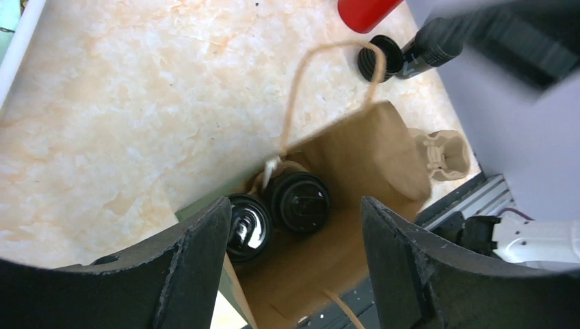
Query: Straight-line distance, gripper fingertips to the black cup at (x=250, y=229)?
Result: Looks like 23.7 centimetres.
